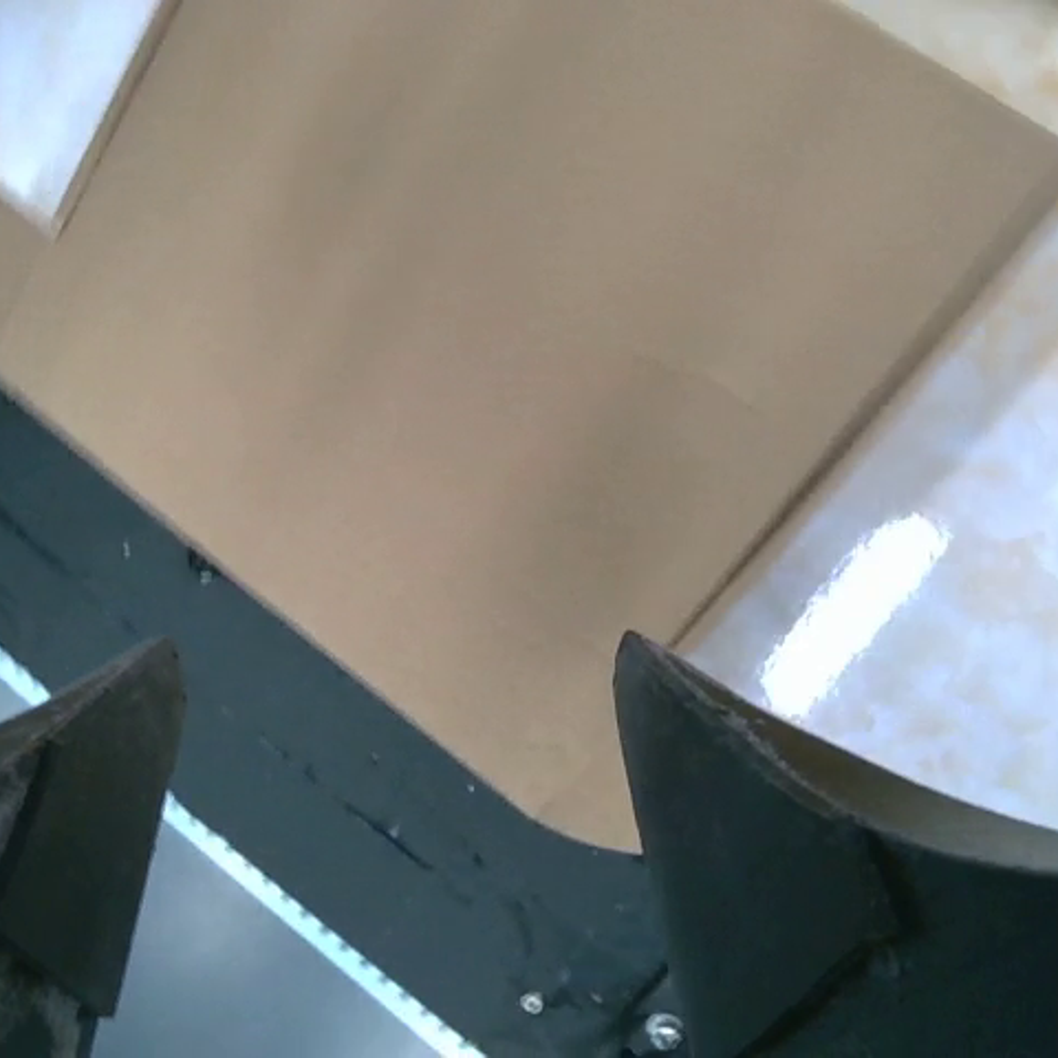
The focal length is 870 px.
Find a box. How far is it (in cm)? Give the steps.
Pixel: (472, 318)
Edges: (145, 45), (809, 487)
Span in the image = √((809 − 145)² + (487 − 45)²) = 798 px
Physical span ≈ 25.5 cm
Distance = focal length × physical span / span in the image = 870 × 25.5 / 798 = 27.8 cm
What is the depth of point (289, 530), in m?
0.293
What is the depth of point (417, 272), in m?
0.269
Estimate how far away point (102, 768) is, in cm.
10.9
